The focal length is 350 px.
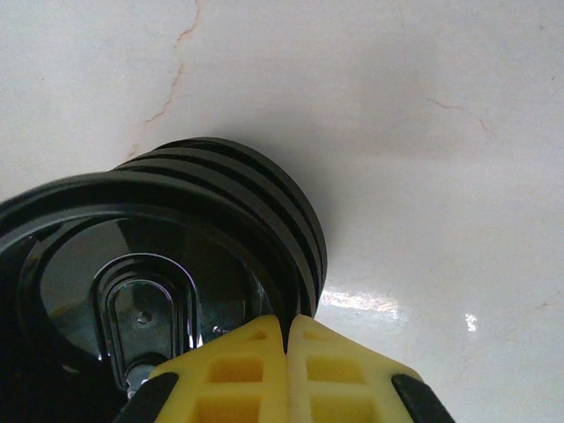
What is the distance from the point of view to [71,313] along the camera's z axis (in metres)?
0.100

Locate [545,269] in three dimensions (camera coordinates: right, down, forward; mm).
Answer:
(96, 21, 125)

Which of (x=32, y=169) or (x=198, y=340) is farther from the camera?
(x=32, y=169)

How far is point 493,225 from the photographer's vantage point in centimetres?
12.5

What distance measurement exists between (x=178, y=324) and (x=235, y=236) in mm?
40

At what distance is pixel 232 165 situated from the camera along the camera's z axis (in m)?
0.108

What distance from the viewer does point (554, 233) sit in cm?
12.0

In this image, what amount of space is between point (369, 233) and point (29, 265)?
113mm

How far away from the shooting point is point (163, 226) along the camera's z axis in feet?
0.295

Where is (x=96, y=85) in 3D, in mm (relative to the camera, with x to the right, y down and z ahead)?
(-80, -54, 149)

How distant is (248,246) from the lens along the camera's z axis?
81mm

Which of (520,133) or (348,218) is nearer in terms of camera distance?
(520,133)

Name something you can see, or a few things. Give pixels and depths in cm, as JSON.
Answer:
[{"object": "lid", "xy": [177, 256], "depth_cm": 9.4}]

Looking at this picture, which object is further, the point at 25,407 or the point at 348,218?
the point at 348,218

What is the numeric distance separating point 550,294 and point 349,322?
7.7cm

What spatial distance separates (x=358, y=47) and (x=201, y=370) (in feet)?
0.355

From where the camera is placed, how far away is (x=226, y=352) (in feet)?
0.236

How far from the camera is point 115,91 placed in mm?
147
